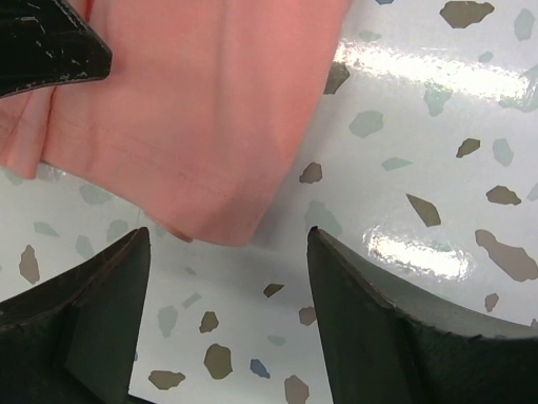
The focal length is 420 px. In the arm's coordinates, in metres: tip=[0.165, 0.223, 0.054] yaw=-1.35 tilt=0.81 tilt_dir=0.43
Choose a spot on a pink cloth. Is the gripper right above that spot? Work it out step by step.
Pink cloth: at (219, 23)
Where the gripper would land: (239, 229)
Error right in the picture ≈ -0.008 m
Error up in the picture ≈ 0.083 m
Picture right, in the arm's axes = (cos(yaw), sin(yaw)) = (cos(-1.35), sin(-1.35)) = (0.219, -0.976)
Picture up, in the arm's axes = (-sin(yaw), cos(yaw)) = (0.976, 0.219)
Move = error right × picture right + error up × picture up = -0.008 × (0.219, -0.976) + 0.083 × (0.976, 0.219) = (0.079, 0.026) m
New position = tip + move = (0.165, 0.223) + (0.079, 0.026) = (0.244, 0.249) m
Distance to move = √(0.079² + 0.026²) = 0.083 m
Lined up (within 0.02 m)? 0.083 ≥ 0.02, so no
